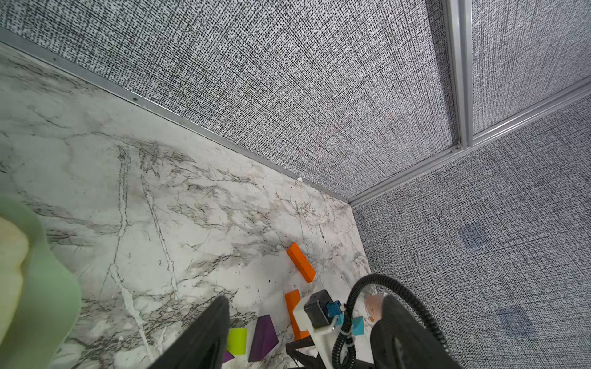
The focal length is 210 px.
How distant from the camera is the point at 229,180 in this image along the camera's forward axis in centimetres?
41.3

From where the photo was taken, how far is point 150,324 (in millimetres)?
236

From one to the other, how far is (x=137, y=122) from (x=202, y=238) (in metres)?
0.194

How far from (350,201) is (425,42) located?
1.957ft

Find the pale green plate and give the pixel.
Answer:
(54, 287)

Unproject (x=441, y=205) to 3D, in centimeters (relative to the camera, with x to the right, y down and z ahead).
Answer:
(49.2, 5.9, 71.9)

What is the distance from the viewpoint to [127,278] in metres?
0.236

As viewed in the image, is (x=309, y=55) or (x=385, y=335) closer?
(x=385, y=335)

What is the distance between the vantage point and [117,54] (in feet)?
0.996

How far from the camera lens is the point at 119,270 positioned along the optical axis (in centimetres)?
23.3

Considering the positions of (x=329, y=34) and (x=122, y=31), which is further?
(x=329, y=34)

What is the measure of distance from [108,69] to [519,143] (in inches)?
40.40

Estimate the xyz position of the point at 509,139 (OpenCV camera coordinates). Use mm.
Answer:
(666, -144, 656)

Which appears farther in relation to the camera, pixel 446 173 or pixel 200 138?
pixel 446 173

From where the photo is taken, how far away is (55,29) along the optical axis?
266 mm

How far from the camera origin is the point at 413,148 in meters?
0.692

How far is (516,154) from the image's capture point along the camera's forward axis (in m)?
0.640

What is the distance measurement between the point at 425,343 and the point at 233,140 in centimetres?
48.8
